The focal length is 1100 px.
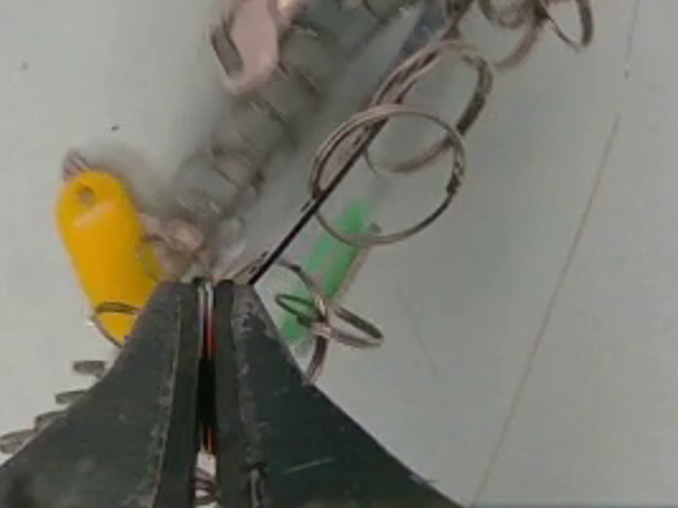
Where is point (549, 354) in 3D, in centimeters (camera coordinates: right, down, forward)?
(5.0, 2.4, 27.5)

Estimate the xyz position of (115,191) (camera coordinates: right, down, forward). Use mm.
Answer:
(-61, -17, 289)

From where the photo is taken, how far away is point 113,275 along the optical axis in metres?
0.287

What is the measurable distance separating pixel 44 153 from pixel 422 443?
0.421 feet

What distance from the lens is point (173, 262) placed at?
290mm

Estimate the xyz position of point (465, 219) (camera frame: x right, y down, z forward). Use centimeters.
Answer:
(3.0, -0.9, 27.5)

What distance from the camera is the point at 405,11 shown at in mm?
267

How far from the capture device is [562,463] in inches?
10.91

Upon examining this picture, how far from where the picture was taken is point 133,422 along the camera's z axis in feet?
0.306

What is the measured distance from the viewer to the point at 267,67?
0.904 ft

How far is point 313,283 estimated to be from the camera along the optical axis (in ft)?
0.921

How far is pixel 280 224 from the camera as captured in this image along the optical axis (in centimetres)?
28.6

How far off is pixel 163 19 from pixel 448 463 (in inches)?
5.37

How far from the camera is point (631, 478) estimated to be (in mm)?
274

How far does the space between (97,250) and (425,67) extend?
0.097 m

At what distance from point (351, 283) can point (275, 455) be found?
0.643 ft

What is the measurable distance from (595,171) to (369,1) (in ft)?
0.222
